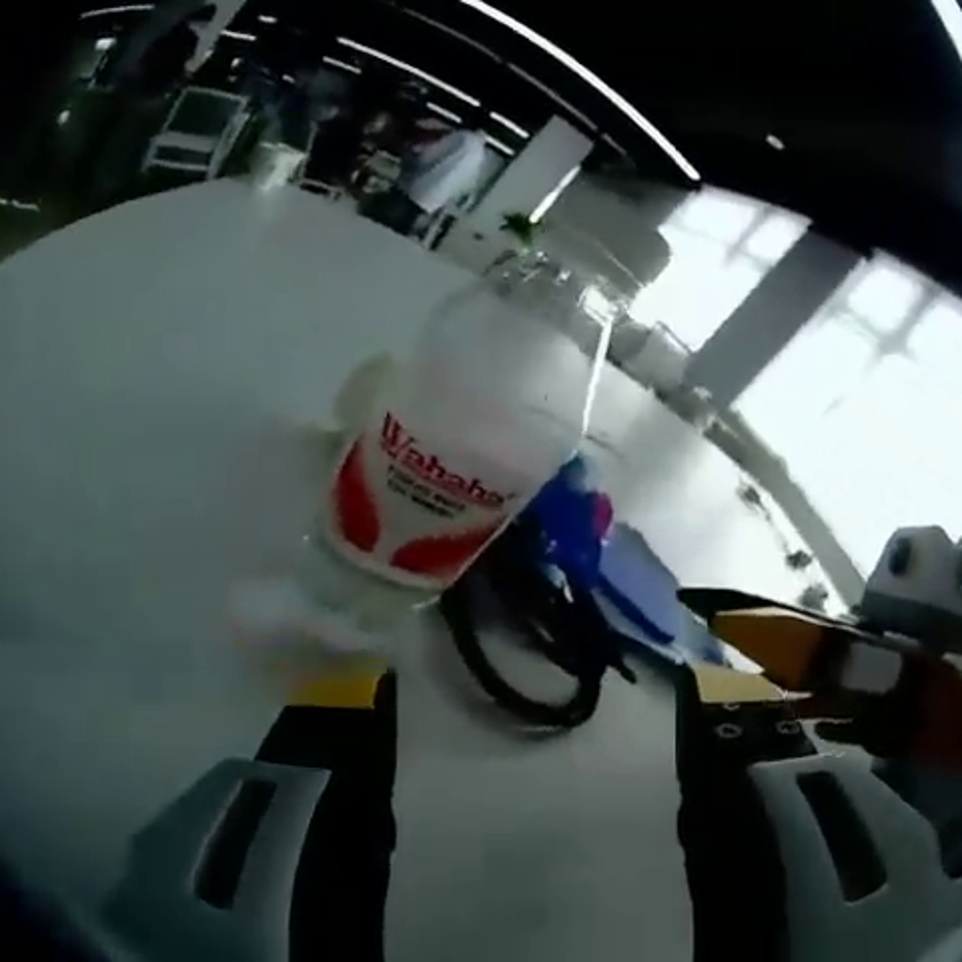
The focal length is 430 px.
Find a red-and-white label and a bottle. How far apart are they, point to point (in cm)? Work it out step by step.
Red-and-white label: at (417, 506), depth ≈ 10.6 cm
Bottle: at (471, 421), depth ≈ 9.5 cm
Difference in the image plane ≈ 2.5 cm
Depth difference = 10.6 - 9.5 = 1.1 cm
Straight-line distance = sqrt(difference in the image plane^2 + depth difference^2) = sqrt(2.5^2 + 1.1^2) = 2.7 cm
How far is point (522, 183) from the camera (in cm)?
432.4
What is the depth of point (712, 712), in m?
0.08
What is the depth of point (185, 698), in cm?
9.5
